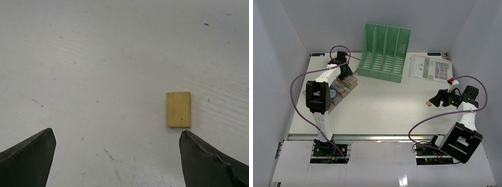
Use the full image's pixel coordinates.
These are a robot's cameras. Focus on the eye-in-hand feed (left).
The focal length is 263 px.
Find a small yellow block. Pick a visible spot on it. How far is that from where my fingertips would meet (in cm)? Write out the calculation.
Where the fingertips would meet: at (116, 137), depth: about 14.9 cm
Small yellow block: at (178, 108), depth: about 24.2 cm
Forward = object depth - fingertip depth = 24.2 - 14.9 = 9.3 cm
Right of the fingertips: about 5.3 cm
Down from the fingertips: about -1.6 cm
Straight-line distance = sqrt(forward^2 + right^2 + down^2) = sqrt(9.3^2 + 5.3^2 + (-1.6)^2) = 10.8 cm
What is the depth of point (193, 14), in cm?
25.6
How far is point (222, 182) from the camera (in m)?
0.085
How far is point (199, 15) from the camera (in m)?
0.254
